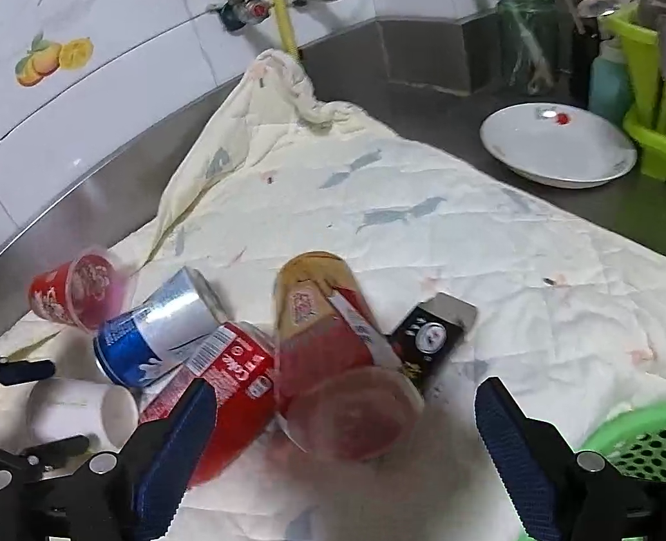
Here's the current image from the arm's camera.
> Tell me the distance from the viewpoint to the white plate at [556, 143].
[A] 413 mm
[B] 632 mm
[C] 269 mm
[D] 176 mm
A
> How far away from the viewer does the bottle at [332, 337] sit?
[A] 341 mm
[B] 59 mm
[C] 106 mm
[D] 190 mm
D
> Compute the depth of the surface at [390, 221] in camera coordinates.
[A] 204 mm
[B] 375 mm
B
> How far back from the lens is the black packet at [431, 340]?
[A] 43 mm
[B] 141 mm
[C] 256 mm
[D] 78 mm
C
> The white cup at [80, 410]: less than 590 mm from camera?
[A] No
[B] Yes
B
> How far off is the tiled wall at [21, 131] from whoever took this picture?
[A] 92 mm
[B] 176 mm
[C] 650 mm
[D] 338 mm
D
